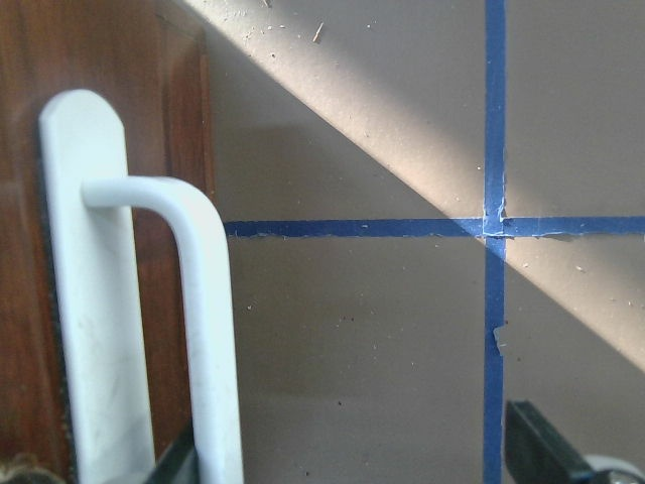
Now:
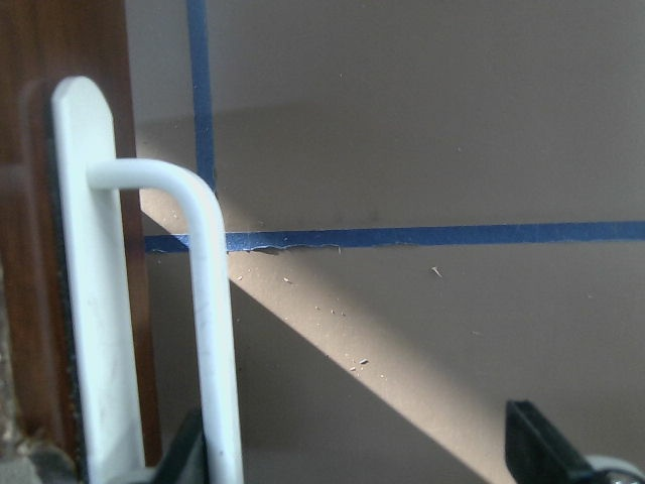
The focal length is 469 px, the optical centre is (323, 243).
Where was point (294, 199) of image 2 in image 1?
[596, 182]
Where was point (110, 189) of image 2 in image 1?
moved
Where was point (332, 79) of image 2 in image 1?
out of view
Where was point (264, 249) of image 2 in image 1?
[556, 235]
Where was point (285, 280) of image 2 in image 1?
[578, 269]
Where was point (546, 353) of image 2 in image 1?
out of view
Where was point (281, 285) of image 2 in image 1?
[572, 274]
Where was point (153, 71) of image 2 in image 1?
[442, 46]
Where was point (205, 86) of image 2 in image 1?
[500, 61]
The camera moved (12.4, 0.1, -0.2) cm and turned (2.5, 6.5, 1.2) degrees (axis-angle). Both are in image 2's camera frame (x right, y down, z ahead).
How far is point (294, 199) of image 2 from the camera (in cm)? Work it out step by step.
Same point in image 1: (596, 182)
Lens distortion: small
Corrected for the turn = (596, 182) rotated by (-2.5, -6.5, -1.2) degrees = (527, 201)
Shift in x = 527 − 294 = 233 px
Pixels from centre = 527 − 323 = 204 px
Depth = (focal length × move right − pixels from centre × move ahead) ÷ shift = (469 × 12.4 − 204 × (-0.2)) ÷ 233 = (5815.6 − (-40.8)) ÷ 233 = 5856.4 ÷ 233 = 25.1 cm
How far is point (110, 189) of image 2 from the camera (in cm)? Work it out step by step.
Same point in image 1: it moved, so can't triangulate
Depth ≈ 12.1 cm
